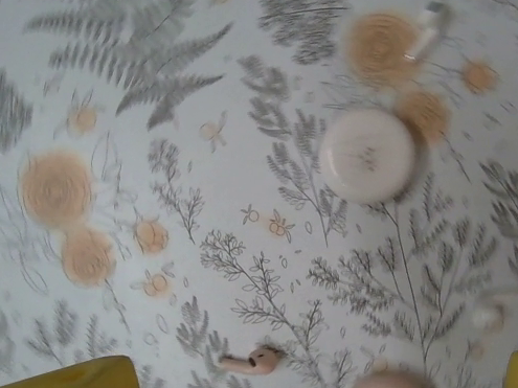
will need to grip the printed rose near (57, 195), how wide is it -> 39 millimeters
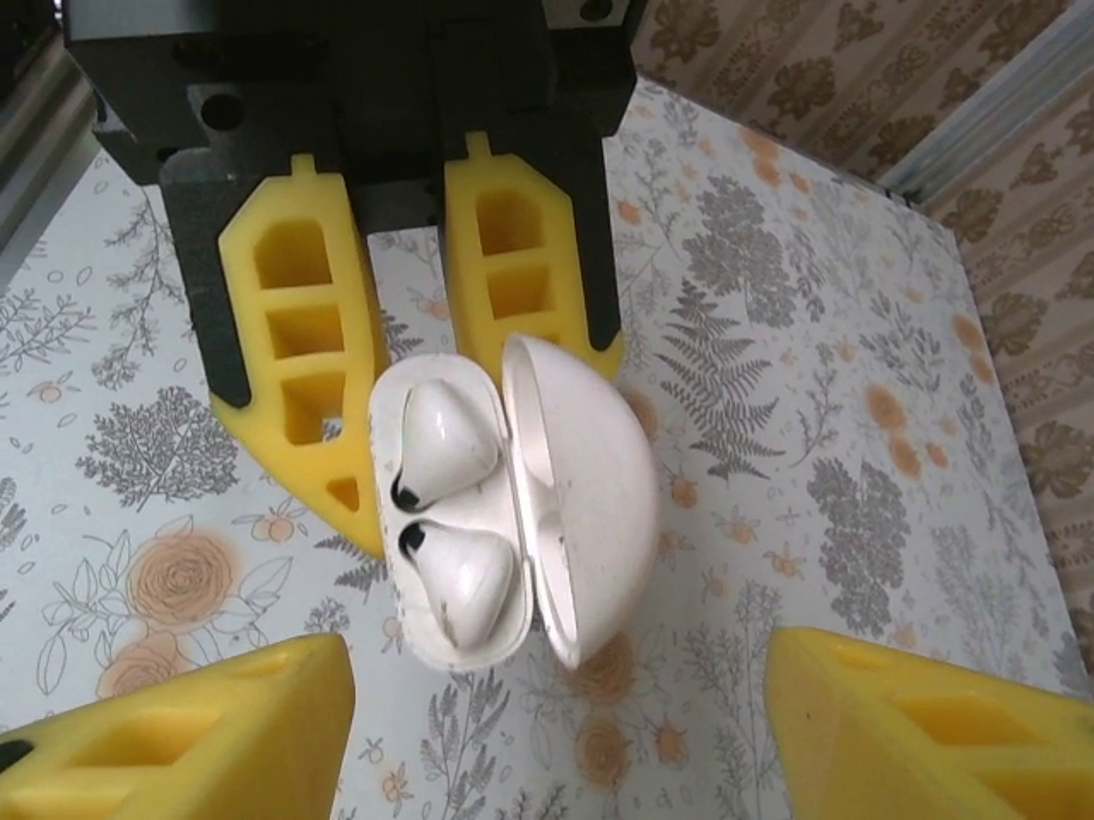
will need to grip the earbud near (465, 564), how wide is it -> 13 millimeters
